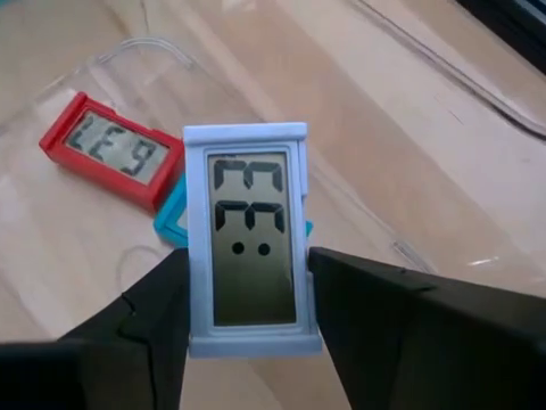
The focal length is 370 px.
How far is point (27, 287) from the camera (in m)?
0.169
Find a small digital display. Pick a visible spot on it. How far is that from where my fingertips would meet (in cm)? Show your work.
Where the fingertips would meet: at (255, 265), depth ~ 10.9 cm
Small digital display: at (247, 175), depth ~ 10.3 cm
Ahead = object depth - fingertip depth = 10.3 - 10.9 = -0.6 cm
Right of the fingertips ~ -0.3 cm
Down from the fingertips ~ -2.6 cm
Distance = sqrt(ahead**2 + right**2 + down**2) = sqrt((-0.6)**2 + (-0.3)**2 + (-2.6)**2) = 2.7 cm
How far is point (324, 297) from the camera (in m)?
0.091
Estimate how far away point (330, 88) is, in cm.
21.3
